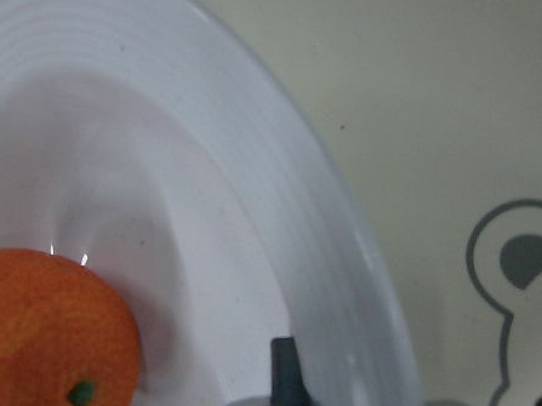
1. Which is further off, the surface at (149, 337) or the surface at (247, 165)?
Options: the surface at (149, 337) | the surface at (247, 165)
the surface at (149, 337)
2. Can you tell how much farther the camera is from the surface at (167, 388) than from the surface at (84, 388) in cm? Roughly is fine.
3 cm
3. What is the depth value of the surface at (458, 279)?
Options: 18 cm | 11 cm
18 cm
